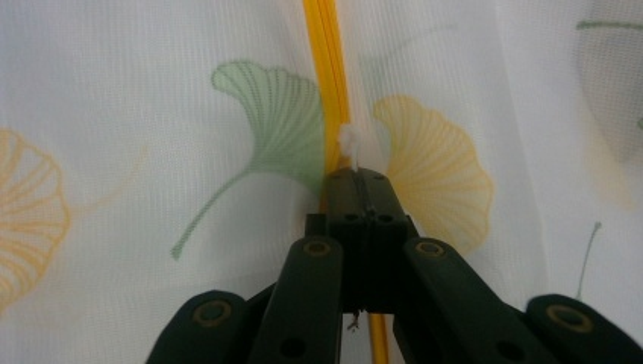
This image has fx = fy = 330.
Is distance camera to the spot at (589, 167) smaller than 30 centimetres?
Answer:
Yes
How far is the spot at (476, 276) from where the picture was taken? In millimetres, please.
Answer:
Depth: 61 millimetres.
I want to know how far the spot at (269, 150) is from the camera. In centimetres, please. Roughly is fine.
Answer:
Close to 12 centimetres.
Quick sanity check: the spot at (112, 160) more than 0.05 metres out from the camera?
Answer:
Yes
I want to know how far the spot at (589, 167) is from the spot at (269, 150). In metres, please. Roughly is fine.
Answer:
Estimated: 0.13 metres.
